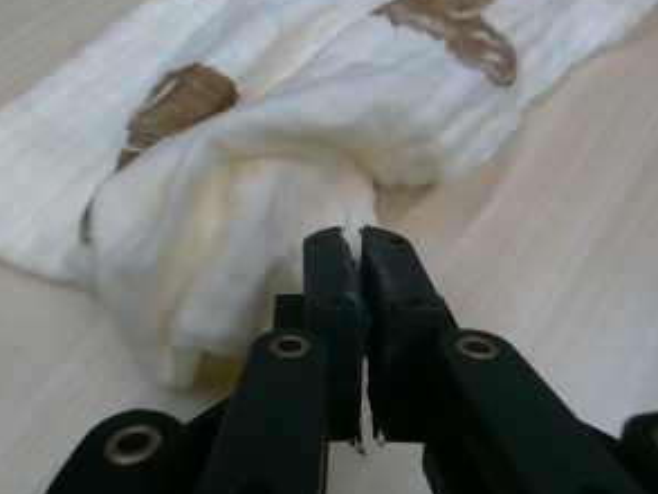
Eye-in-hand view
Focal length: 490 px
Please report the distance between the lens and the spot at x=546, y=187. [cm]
Close to 15.9cm.
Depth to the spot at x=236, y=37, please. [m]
It's about 0.161m away.
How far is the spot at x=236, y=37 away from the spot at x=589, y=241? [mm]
Looks like 131mm.
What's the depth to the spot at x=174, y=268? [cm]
I'd say 9.8cm.
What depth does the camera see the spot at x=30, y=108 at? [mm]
The camera is 159mm from the spot at x=30, y=108.
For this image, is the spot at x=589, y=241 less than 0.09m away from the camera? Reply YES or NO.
NO.
